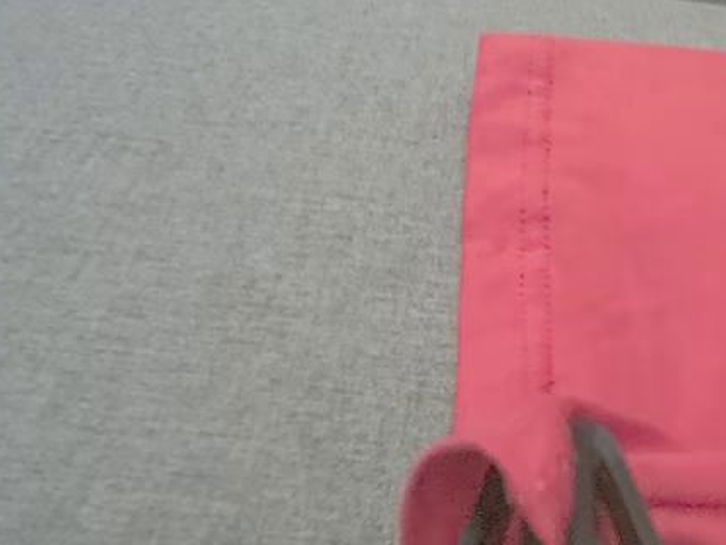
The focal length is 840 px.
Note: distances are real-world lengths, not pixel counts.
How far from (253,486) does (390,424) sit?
2.3 cm

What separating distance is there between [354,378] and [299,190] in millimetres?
55

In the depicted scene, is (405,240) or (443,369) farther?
(405,240)

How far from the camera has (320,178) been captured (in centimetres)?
18.9

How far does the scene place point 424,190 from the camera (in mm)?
184

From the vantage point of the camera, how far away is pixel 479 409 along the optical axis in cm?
13.3

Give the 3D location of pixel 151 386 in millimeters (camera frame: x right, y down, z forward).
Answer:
(-34, 19, 146)

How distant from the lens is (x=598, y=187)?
0.170 metres

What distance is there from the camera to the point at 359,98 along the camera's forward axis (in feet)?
0.706

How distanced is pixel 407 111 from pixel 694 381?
109 mm

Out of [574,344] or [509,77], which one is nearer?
[574,344]

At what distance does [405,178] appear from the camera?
188mm

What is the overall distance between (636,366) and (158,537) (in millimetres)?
77

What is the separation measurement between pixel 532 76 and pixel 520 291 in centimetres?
6.9

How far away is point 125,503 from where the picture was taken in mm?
130

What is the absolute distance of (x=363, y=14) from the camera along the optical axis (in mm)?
260

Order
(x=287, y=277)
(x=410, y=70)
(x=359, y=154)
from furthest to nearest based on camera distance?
(x=410, y=70) → (x=359, y=154) → (x=287, y=277)

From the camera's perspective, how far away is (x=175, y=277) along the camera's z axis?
6.55 inches

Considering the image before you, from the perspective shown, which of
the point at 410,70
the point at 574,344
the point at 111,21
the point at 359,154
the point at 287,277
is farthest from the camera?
the point at 111,21

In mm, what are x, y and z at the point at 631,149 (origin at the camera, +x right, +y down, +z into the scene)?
(57, -27, 177)

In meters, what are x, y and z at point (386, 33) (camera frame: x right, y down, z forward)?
(0.008, -0.067, 0.249)

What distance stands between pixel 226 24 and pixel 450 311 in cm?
13.3
